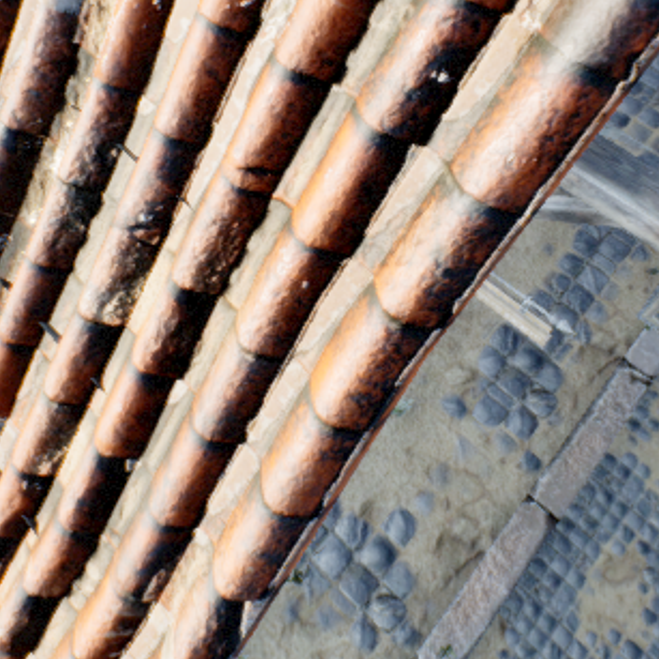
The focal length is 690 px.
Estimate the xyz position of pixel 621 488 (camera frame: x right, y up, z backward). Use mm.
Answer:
(2271, -1172, -5724)

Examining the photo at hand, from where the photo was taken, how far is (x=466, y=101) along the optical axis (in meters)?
0.96

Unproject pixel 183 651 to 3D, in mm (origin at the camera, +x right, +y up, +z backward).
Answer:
(-277, -588, -1446)

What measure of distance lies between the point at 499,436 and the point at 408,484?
83cm

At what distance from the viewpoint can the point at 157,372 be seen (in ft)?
4.40

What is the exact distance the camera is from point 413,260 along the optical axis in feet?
3.31

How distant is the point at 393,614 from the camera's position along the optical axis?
5464 millimetres

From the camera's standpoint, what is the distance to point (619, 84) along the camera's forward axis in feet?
2.79

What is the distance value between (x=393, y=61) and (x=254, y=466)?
77cm

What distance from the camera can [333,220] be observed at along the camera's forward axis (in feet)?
3.48

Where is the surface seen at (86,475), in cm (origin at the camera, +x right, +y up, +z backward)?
(-49, -28, -148)

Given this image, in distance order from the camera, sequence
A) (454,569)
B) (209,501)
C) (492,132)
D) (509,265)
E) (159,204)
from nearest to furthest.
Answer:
(492,132) < (159,204) < (209,501) < (454,569) < (509,265)

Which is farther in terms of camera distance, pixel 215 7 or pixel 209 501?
pixel 209 501

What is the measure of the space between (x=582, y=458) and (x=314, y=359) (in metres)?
5.05

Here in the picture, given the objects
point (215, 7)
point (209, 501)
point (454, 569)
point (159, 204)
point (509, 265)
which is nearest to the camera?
point (215, 7)

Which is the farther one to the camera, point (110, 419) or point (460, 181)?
point (110, 419)

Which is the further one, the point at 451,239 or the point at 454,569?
the point at 454,569

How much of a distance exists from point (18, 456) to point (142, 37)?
0.97m

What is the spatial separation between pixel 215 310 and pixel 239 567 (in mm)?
453

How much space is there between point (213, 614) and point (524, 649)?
15.1ft

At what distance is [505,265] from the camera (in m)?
6.37

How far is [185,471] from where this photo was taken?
133 cm

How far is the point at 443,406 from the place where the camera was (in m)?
5.95
